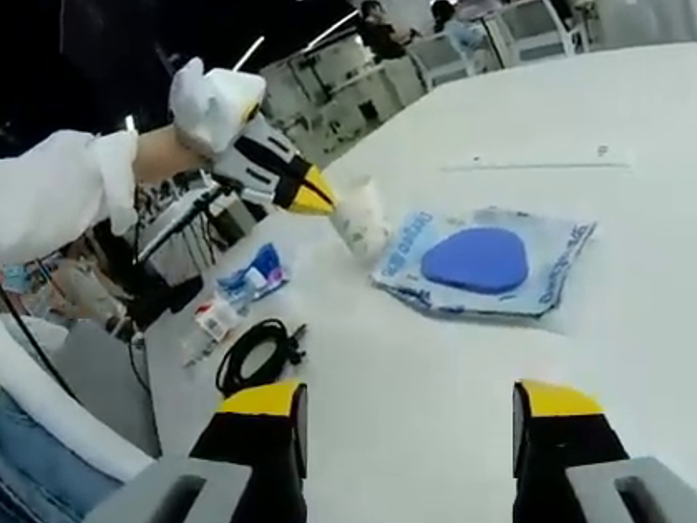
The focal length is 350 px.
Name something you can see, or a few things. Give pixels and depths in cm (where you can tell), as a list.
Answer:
- cream paper cup (360, 218): 37.7 cm
- coiled black cable (259, 352)
- long white socket strip (533, 161): 39.7 cm
- small bottle (211, 322): 45.3 cm
- blue packet (253, 276): 50.0 cm

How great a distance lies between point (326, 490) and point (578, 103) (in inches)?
25.20

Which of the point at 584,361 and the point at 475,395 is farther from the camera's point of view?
the point at 475,395

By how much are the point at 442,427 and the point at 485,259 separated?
156 millimetres

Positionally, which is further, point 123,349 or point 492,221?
point 123,349

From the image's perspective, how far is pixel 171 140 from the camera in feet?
0.97

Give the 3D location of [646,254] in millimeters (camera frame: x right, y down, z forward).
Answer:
(232, 1, 203)

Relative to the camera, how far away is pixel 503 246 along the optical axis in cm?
29.6

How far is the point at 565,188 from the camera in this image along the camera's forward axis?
1.060 ft

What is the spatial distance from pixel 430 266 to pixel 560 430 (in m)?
0.27

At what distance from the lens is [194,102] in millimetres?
242

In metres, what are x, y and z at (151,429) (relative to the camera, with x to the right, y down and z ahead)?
(-0.290, 0.243, 0.405)

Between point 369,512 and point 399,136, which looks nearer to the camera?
point 369,512

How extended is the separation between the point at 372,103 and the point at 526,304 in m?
4.91

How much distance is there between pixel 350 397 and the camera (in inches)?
11.01

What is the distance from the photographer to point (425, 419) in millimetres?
226

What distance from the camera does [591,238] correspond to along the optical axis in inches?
9.98

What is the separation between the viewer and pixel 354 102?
4.70 m
